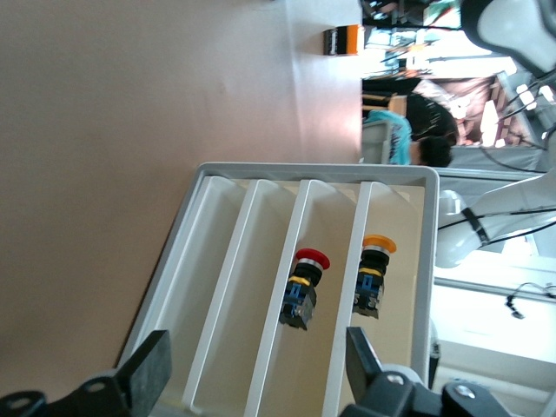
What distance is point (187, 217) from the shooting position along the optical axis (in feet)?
1.340

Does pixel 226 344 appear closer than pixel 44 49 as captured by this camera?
No

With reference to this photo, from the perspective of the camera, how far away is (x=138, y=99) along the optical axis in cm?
34.1

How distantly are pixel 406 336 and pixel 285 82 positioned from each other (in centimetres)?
54.7

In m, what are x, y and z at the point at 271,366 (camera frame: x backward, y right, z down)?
(-0.310, -0.009, 0.142)

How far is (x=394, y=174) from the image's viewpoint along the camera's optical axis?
1.145ft

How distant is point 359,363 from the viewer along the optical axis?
12.2 centimetres

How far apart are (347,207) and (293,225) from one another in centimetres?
8.9

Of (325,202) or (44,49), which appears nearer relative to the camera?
(44,49)

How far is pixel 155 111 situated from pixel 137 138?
0.040m

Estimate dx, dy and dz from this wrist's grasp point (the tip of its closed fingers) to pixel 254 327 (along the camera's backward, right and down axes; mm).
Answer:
(-215, -19, 67)

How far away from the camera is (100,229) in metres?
0.314

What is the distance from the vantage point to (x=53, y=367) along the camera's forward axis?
284 millimetres

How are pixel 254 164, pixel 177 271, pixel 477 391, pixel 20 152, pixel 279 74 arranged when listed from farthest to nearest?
1. pixel 279 74
2. pixel 254 164
3. pixel 177 271
4. pixel 20 152
5. pixel 477 391

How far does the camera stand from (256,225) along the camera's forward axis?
0.416 m

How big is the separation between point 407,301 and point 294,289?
0.347 ft

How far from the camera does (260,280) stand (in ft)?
1.379

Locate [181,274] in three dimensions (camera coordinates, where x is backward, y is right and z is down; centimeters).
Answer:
(-39.4, -11.7, 7.2)

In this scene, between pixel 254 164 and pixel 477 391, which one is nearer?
pixel 477 391

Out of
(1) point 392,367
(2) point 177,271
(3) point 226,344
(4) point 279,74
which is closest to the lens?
(1) point 392,367

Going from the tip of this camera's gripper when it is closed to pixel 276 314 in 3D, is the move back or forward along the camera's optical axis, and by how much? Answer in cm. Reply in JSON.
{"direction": "forward", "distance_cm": 15.1}

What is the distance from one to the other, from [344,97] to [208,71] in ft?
2.728

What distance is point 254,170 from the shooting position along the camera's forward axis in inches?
15.93

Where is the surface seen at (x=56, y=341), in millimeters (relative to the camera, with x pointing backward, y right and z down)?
(-284, -191, 110)

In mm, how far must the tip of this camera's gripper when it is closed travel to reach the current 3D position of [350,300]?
158

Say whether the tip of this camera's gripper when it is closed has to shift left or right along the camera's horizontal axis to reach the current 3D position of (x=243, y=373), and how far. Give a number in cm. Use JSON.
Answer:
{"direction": "left", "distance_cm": 2.7}

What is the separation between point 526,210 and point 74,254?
88.1 cm
